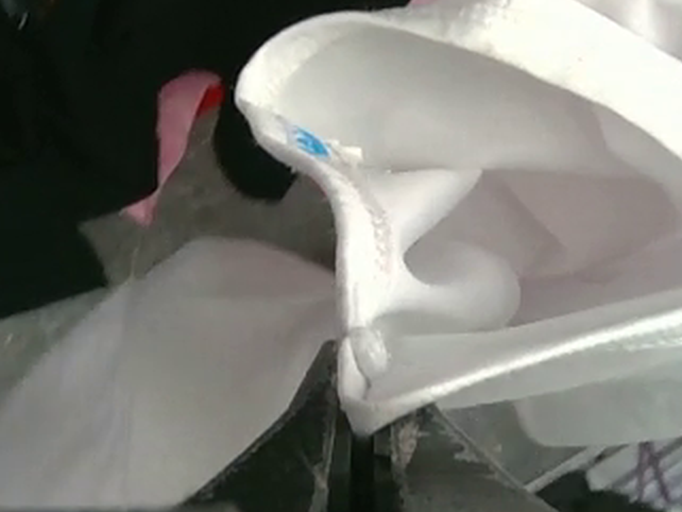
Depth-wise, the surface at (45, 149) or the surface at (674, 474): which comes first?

The surface at (45, 149)

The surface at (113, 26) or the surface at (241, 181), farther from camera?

The surface at (241, 181)

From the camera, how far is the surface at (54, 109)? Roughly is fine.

514 millimeters

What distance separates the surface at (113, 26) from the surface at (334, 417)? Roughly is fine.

338 millimeters

